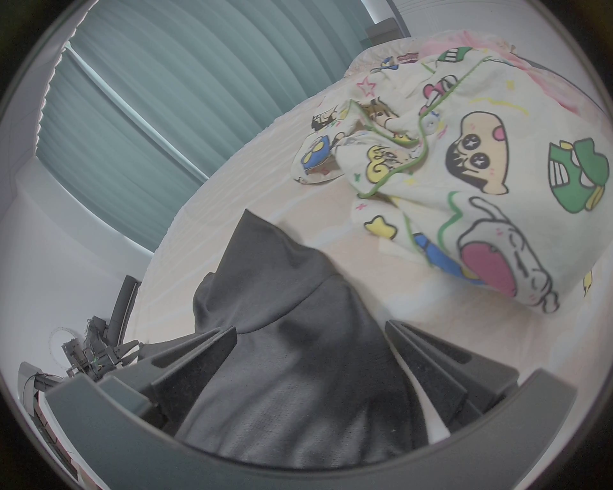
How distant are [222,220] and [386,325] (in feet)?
1.135

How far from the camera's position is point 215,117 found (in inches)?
36.33

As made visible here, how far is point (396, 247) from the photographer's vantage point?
10.1 centimetres

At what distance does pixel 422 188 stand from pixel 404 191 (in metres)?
0.012

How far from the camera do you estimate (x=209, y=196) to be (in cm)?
57.1

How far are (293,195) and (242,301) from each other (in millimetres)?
145

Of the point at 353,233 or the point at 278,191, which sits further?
the point at 278,191

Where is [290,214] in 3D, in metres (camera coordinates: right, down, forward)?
(-0.019, -0.036, 0.196)

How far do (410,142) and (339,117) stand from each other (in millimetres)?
92

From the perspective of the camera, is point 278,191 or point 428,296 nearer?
point 428,296

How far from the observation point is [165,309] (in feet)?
0.969

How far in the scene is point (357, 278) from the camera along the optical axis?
4.42 inches

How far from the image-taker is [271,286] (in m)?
0.132

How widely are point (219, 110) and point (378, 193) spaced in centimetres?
139.1

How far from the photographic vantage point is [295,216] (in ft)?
0.619

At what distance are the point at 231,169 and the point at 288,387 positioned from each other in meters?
0.700

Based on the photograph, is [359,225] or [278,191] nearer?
[359,225]

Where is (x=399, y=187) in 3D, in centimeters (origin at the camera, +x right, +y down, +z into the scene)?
(5.5, -3.4, 8.8)

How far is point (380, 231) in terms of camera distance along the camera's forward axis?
0.096 metres

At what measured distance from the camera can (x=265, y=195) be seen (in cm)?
26.6

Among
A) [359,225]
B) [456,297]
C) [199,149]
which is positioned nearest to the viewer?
[456,297]

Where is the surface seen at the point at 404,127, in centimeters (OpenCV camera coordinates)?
(8.0, -9.5, 10.4)

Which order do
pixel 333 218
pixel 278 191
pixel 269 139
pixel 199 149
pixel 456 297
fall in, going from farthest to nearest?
pixel 199 149 > pixel 269 139 > pixel 278 191 > pixel 333 218 > pixel 456 297
